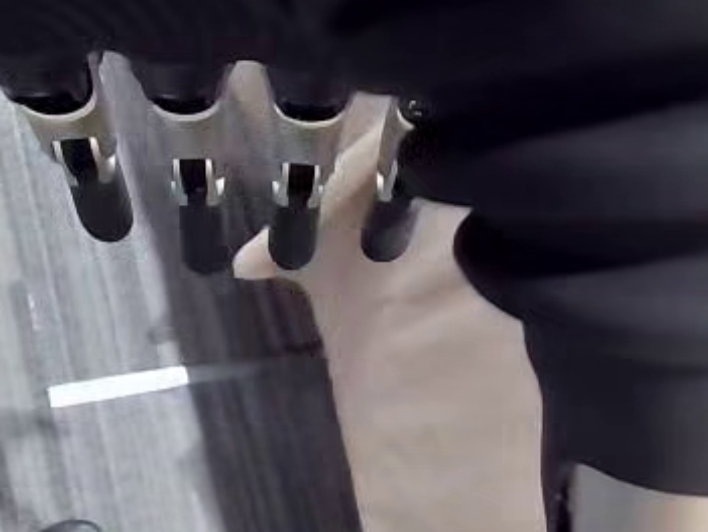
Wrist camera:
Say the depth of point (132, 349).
59.9 cm
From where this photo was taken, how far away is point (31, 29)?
8.5 cm
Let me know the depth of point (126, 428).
56.7 cm
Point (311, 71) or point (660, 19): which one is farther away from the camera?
point (311, 71)
